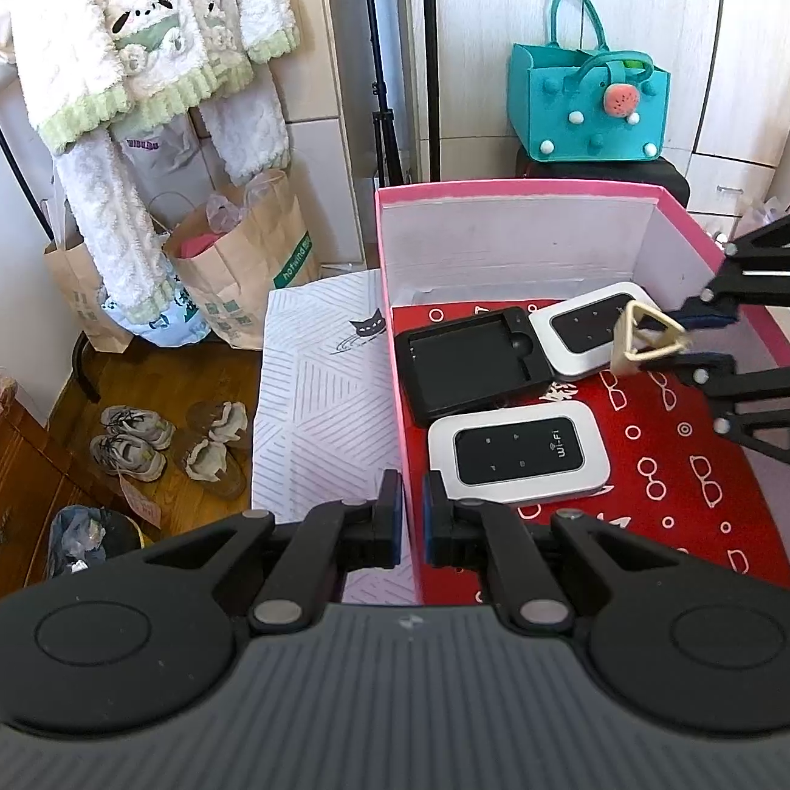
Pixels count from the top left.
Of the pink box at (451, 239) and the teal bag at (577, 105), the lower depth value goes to the pink box.
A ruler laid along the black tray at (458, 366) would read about 0.091 m.
